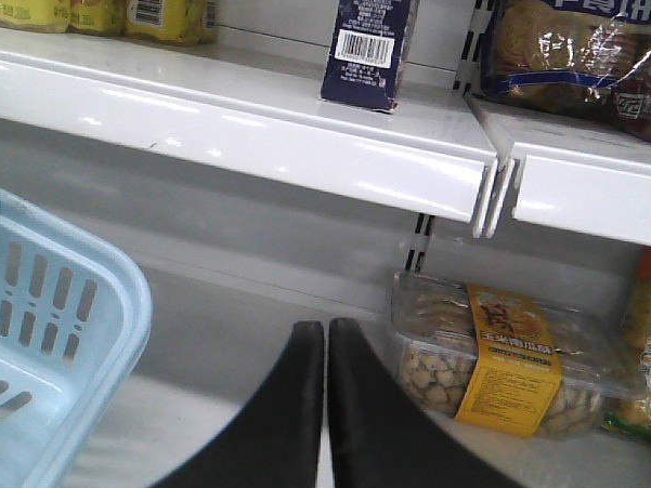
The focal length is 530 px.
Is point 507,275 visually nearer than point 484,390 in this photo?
No

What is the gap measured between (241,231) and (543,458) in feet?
1.321

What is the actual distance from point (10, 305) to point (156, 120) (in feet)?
0.688

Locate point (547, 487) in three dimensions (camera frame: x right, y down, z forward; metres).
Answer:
(0.191, 0.210, 0.476)

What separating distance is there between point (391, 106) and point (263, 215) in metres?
0.370

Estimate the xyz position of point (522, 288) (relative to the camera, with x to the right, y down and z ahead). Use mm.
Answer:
(223, 50, 616)

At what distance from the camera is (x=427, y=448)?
7.1cm

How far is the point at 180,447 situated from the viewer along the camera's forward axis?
45.0cm

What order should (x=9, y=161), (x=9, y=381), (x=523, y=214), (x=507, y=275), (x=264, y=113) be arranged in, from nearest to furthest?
(x=523, y=214), (x=264, y=113), (x=9, y=381), (x=507, y=275), (x=9, y=161)

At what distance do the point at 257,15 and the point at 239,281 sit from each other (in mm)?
317

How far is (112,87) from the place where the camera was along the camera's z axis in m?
0.263

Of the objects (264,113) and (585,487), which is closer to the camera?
(264,113)

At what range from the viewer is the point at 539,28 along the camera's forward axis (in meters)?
0.437

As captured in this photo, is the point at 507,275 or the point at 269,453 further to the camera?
the point at 507,275

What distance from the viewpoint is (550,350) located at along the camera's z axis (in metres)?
0.500

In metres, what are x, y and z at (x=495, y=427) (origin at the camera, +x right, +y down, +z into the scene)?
(0.160, 0.173, 0.517)

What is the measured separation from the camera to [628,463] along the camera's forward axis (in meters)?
0.518

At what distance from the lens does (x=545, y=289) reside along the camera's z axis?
612 millimetres

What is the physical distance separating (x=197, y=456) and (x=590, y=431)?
537mm

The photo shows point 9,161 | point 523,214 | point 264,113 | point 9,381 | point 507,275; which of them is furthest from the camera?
point 9,161

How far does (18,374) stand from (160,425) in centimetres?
12.3

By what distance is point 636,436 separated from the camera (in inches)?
21.58

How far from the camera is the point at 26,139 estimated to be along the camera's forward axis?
2.248ft
